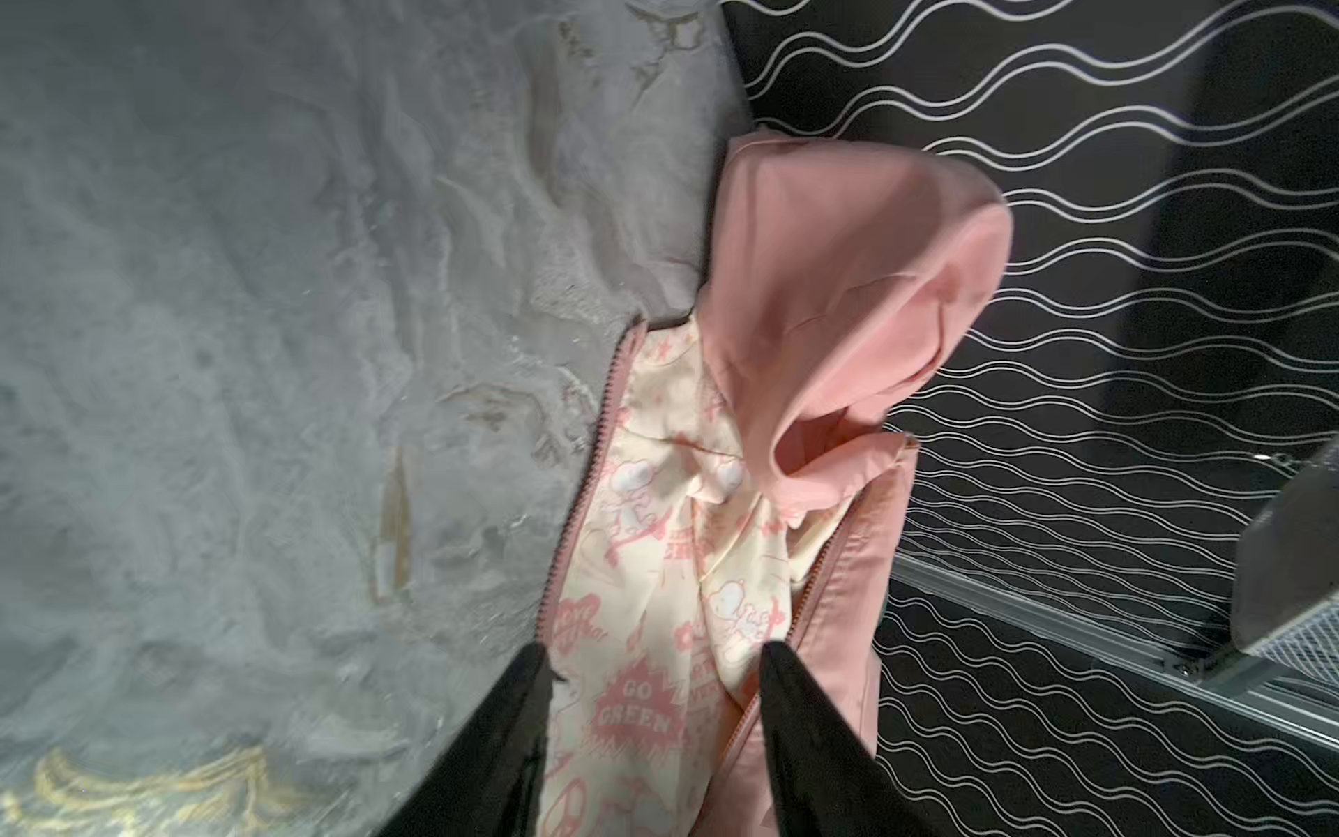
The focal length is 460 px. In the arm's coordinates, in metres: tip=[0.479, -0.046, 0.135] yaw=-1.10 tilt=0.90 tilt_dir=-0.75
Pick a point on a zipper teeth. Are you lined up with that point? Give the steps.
Zipper teeth: pixel (616, 381)
Where the gripper would land, going straight down: (402, 504)
Offset right in the picture ~ 0.107 m
Offset up in the picture ~ 0.029 m
Picture right, in the arm's axes = (cos(yaw), sin(yaw)) = (cos(-1.10), sin(-1.10)) = (0.454, -0.891)
Picture up, in the arm's axes = (-sin(yaw), cos(yaw)) = (0.891, 0.454)
Move = offset right * picture right + offset up * picture up = 0.107 * (0.454, -0.891) + 0.029 * (0.891, 0.454) = (0.074, -0.082) m
Goal = tip + move = (0.479, -0.046) + (0.074, -0.082) = (0.553, -0.128) m
Length of the move = sqrt(0.074**2 + (-0.082)**2) = 0.110 m
Lined up (within 0.02 m)? 0.110 >= 0.02, so no
